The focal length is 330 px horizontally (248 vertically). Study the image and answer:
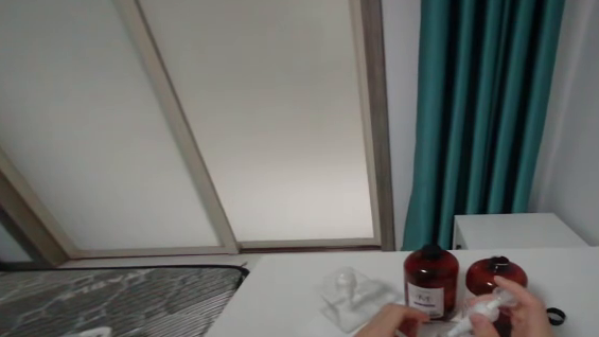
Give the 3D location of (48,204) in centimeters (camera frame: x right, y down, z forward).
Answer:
(-125.2, 27.0, 226.7)

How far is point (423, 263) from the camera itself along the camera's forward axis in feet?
1.286

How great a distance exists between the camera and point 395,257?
549 millimetres

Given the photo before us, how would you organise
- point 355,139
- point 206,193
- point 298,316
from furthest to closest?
point 206,193 → point 355,139 → point 298,316

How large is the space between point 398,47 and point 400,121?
32.2cm

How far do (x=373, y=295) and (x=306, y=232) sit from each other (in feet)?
4.581

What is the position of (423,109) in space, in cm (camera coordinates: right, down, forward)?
(41.4, -27.4, 109.8)

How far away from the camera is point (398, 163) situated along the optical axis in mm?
1324

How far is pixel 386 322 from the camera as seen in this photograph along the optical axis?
1.097 feet

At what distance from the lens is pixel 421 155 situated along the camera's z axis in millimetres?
1205

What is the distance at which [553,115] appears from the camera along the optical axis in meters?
1.109

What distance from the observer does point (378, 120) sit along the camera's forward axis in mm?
1304

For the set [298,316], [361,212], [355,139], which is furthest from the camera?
[361,212]

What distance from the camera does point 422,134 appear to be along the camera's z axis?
1.154 m

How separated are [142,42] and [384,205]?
1216 millimetres

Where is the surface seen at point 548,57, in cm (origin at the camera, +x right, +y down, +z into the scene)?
(73.4, -46.1, 86.9)

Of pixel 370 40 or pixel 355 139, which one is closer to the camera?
pixel 370 40

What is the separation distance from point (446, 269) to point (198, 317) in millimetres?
645

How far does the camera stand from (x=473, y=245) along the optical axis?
1.014 meters

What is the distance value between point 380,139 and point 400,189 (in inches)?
11.65

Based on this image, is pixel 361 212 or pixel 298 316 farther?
pixel 361 212

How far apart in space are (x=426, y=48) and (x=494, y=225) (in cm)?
87.0

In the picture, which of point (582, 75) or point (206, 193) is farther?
point (206, 193)
